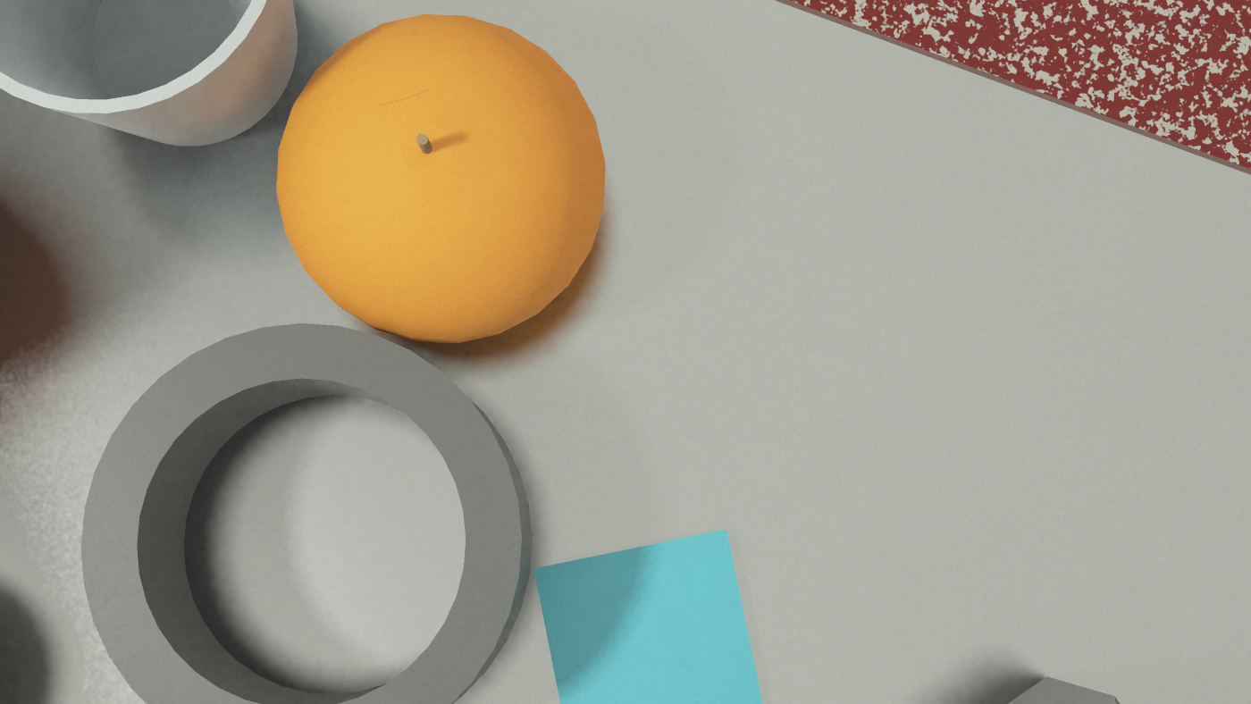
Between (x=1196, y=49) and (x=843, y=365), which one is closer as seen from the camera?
(x=843, y=365)

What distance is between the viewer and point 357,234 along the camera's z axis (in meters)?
0.45

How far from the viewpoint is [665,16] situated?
52.0 cm

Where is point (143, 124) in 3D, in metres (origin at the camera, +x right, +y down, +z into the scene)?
(-0.110, -0.052, 0.454)

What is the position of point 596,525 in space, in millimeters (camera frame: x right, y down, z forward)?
(-7, 44, 506)

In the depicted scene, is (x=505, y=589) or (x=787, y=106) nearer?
(x=505, y=589)

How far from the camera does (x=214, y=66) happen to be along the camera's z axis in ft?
1.40

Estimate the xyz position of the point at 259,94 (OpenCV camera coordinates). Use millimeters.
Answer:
(-90, -63, 489)

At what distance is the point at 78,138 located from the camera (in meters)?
0.52

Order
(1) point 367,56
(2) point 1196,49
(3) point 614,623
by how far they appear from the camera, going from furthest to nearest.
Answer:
(2) point 1196,49 > (3) point 614,623 > (1) point 367,56

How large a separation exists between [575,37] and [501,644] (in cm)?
15.9

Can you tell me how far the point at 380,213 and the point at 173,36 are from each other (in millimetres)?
108

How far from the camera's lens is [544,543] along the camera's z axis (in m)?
0.51

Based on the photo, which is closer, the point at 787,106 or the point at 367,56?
the point at 367,56

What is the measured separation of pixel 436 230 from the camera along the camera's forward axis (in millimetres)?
444

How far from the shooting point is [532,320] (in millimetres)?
512

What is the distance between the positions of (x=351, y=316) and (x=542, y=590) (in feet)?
0.28

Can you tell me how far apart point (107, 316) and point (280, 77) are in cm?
7.7

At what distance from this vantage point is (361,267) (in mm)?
451

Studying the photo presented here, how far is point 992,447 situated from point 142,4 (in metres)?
0.25

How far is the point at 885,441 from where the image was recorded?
0.51 meters

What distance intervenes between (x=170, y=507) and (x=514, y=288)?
0.10m

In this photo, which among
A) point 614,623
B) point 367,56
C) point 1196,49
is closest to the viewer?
point 367,56
